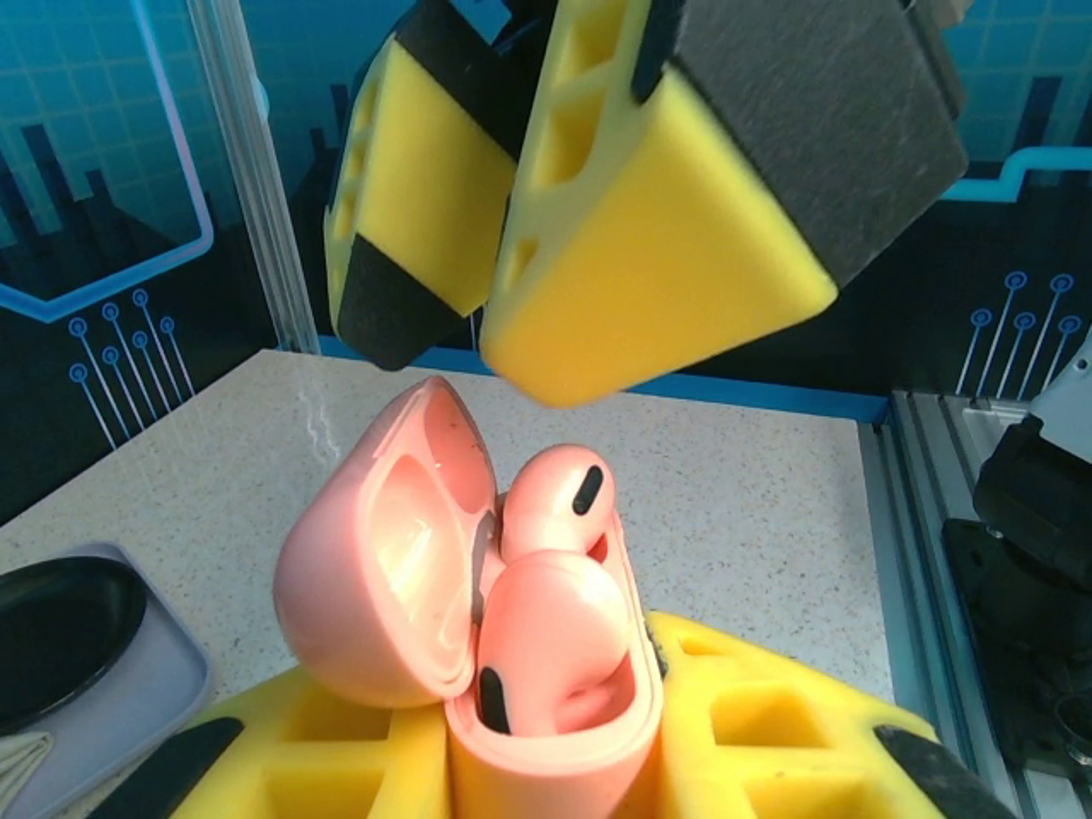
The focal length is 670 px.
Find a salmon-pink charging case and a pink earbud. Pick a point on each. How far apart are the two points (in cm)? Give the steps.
Salmon-pink charging case: at (388, 567), depth ≈ 5.9 cm
Pink earbud: at (558, 504), depth ≈ 8.2 cm
Difference in the image plane ≈ 1.6 cm
Depth difference = 8.2 - 5.9 = 2.3 cm
Straight-line distance = sqrt(difference in the image plane^2 + depth difference^2) = sqrt(1.6^2 + 2.3^2) = 2.8 cm
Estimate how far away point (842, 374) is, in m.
0.702
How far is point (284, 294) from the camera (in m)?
0.848
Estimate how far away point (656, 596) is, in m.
0.468
